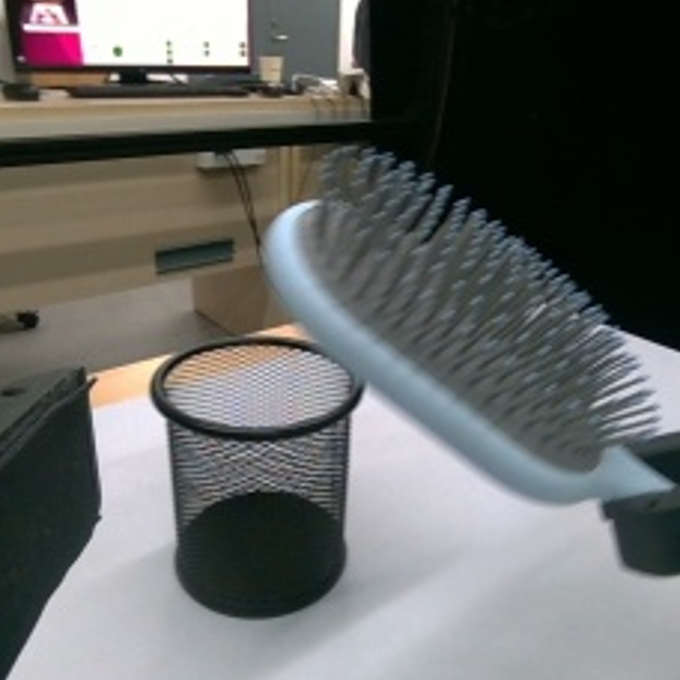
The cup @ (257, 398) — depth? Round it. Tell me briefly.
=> Depth: 31 centimeters.
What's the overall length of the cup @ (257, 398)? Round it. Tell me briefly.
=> It's 13 centimeters long.
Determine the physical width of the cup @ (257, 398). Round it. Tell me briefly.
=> Somewhere near 7 centimeters.
